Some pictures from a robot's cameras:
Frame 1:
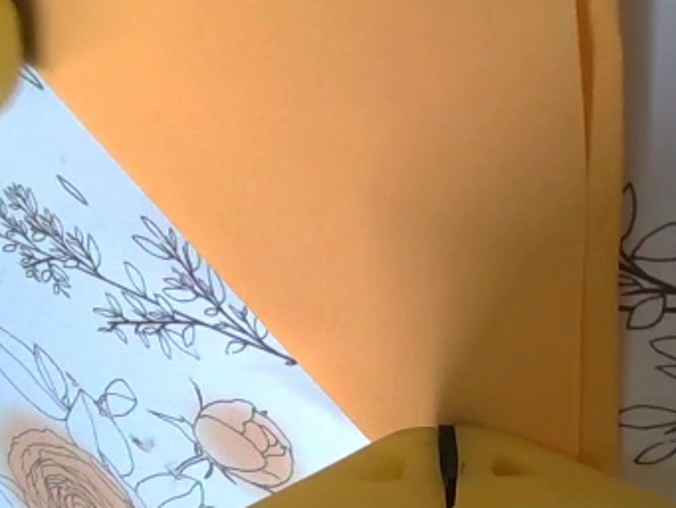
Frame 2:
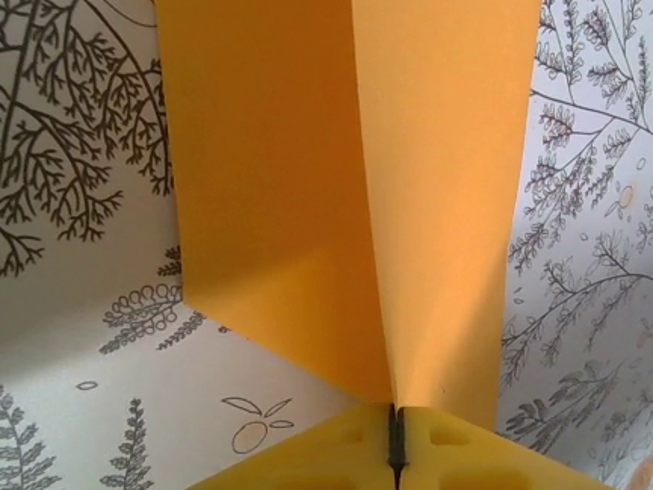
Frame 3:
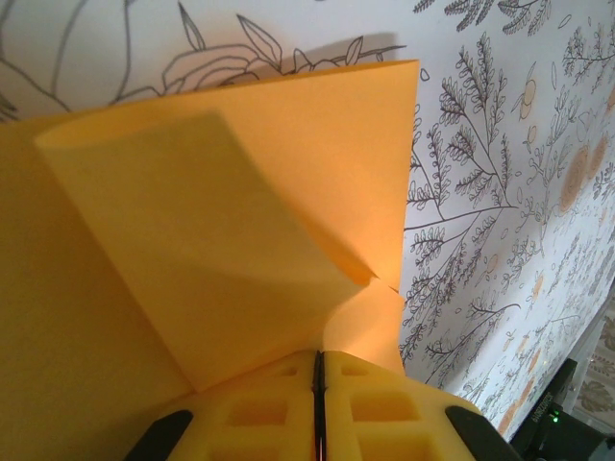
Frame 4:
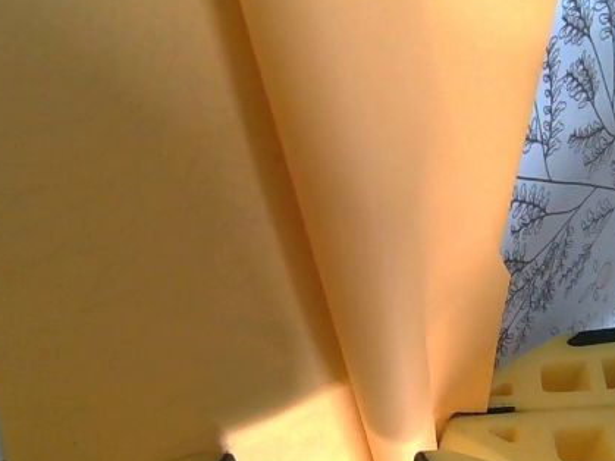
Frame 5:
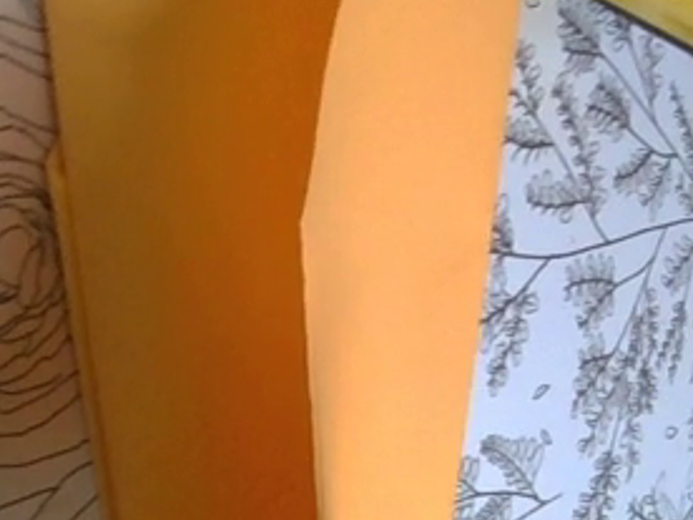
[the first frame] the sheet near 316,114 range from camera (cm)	8.0
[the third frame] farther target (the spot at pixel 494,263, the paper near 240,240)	spot at pixel 494,263
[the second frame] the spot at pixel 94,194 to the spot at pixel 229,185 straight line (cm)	2.1
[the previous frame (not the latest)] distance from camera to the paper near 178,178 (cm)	7.2
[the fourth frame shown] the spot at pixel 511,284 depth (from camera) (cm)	13.7
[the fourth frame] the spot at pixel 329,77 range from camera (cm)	7.7
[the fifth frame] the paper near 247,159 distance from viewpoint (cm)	9.0
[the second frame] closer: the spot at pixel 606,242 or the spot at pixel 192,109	spot at pixel 192,109
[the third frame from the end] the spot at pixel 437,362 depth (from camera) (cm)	15.3
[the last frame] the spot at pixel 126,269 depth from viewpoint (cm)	8.8
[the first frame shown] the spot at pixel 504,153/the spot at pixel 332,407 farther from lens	spot at pixel 332,407
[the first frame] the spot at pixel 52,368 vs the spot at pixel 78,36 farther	spot at pixel 52,368
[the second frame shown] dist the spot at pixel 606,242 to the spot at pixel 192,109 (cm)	17.1
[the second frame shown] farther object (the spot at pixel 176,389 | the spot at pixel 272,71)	spot at pixel 176,389
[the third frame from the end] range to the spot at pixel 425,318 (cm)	13.2
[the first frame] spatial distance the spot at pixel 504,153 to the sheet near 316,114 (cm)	2.1
